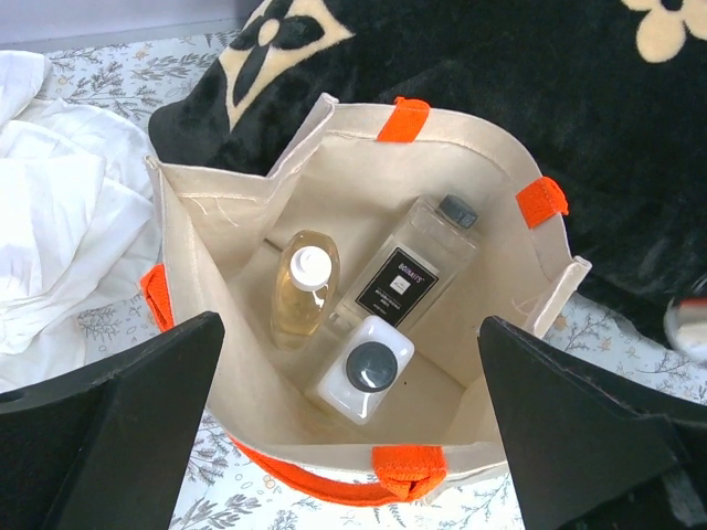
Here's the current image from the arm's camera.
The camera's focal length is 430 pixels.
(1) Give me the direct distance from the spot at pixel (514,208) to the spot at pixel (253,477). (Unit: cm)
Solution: Best guess: 36 centimetres.
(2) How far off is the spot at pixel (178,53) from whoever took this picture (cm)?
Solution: The spot at pixel (178,53) sits about 55 centimetres away.
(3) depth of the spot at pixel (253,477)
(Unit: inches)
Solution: 17 inches or so.
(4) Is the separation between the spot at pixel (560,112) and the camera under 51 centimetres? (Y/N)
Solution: Y
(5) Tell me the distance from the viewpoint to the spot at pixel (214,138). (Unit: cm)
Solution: I'd say 41 centimetres.
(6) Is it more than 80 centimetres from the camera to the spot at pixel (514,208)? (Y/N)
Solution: N
